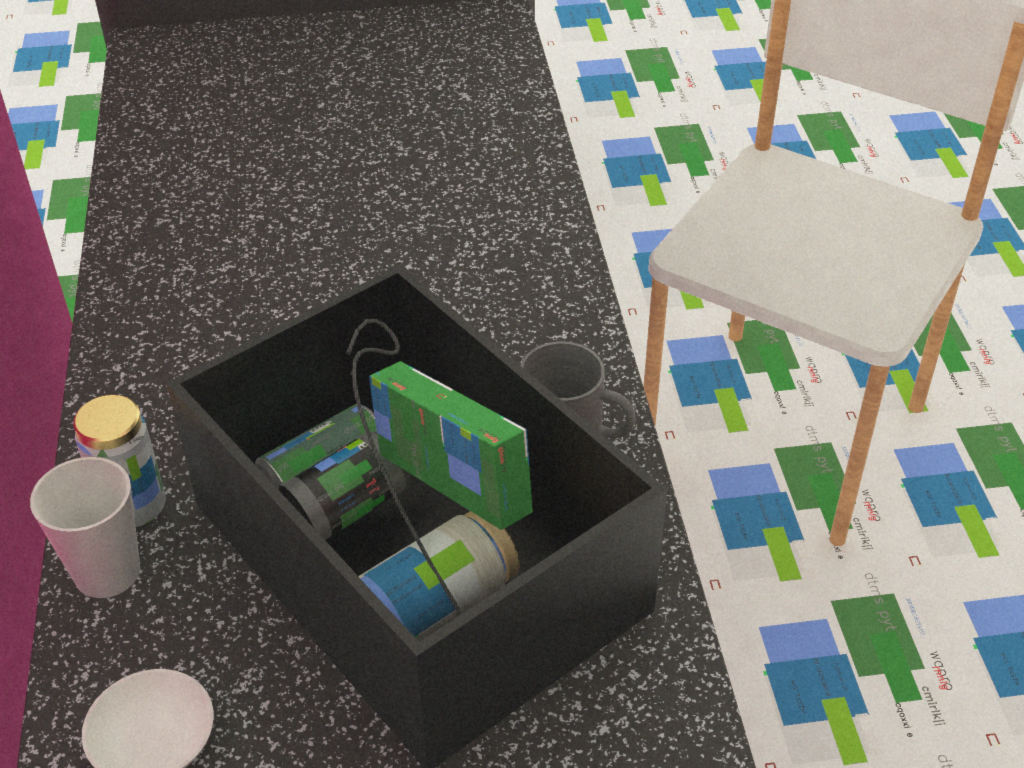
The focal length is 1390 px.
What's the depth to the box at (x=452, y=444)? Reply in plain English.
Approximately 1.19 m.
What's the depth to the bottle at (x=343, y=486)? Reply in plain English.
Approximately 1.28 m.
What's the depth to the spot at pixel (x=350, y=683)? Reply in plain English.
Approximately 1.23 m.
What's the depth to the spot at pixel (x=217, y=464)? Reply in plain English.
Approximately 1.25 m.
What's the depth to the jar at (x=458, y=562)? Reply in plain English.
Approximately 1.23 m.
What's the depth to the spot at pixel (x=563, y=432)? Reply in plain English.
Approximately 1.24 m.
